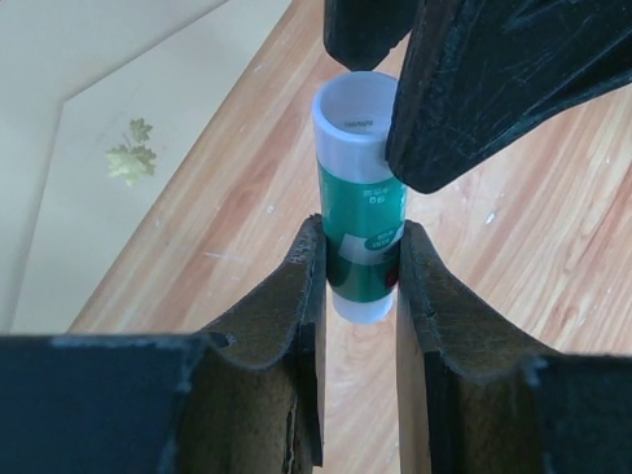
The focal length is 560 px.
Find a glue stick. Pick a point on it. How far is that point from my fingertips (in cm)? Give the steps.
Where the fingertips would meet: pixel (367, 234), depth ≈ 14.9 cm
Glue stick: pixel (364, 196), depth ≈ 10.9 cm
Forward = object depth − fingertip depth = 10.9 − 14.9 = -4.0 cm
Right of the fingertips ≈ 0.0 cm
Down from the fingertips ≈ -1.2 cm
Distance = √(forward² + right² + down²) = √((-4.0)² + 0.0² + (-1.2)²) = 4.2 cm
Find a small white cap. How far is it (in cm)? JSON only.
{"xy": [368, 312], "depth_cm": 14.4}
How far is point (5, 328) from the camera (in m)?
0.260
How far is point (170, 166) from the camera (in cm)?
28.1
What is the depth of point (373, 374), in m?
0.313
